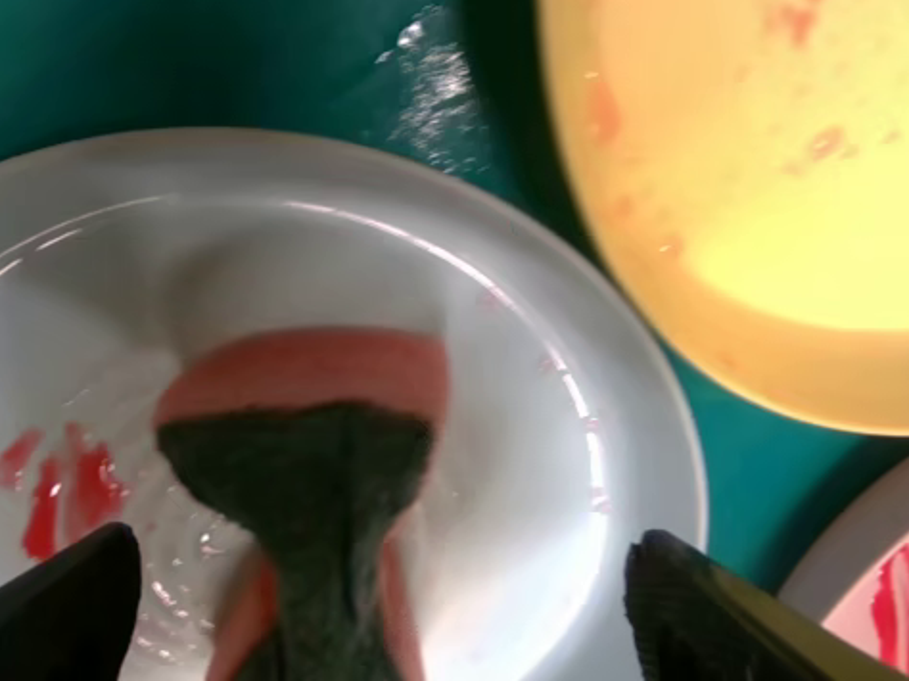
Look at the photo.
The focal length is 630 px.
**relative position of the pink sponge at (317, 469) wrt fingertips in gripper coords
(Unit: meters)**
I'd say 0.010 m left, 0.009 m up and 0.010 m forward.

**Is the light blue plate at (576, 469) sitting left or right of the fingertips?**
It's right for the light blue plate at (576, 469).

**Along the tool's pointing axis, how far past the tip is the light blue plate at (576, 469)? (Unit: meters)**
I'd say 0.044 m.

